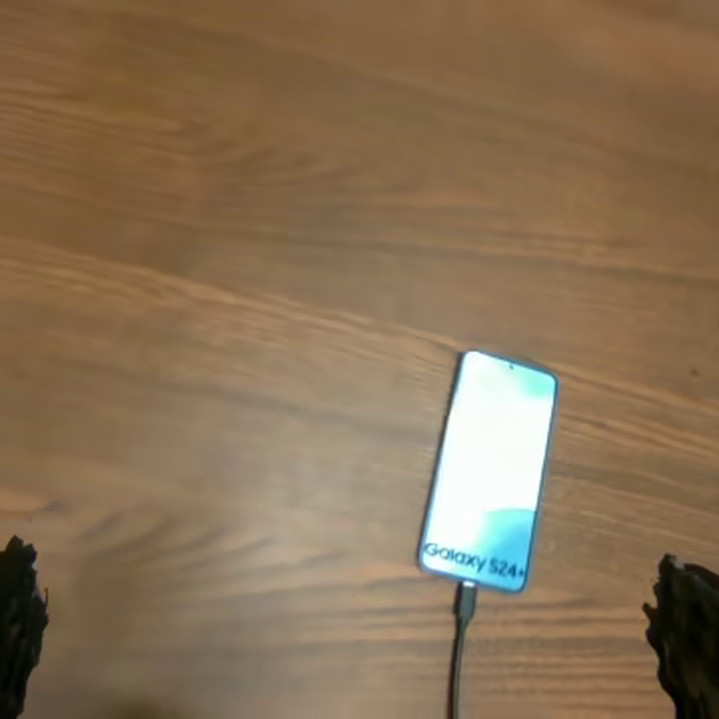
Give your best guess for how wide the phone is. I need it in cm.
7.5
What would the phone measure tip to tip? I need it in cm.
15.5
